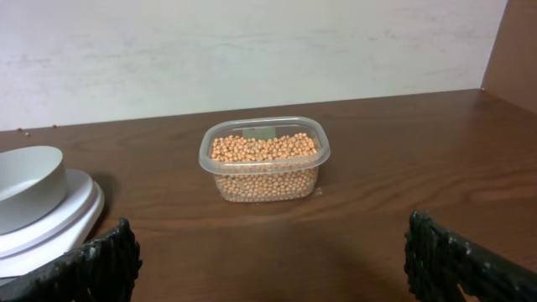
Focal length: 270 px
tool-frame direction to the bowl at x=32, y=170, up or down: Down.
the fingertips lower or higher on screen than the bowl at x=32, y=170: Lower.
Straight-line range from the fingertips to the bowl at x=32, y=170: 388 millimeters.
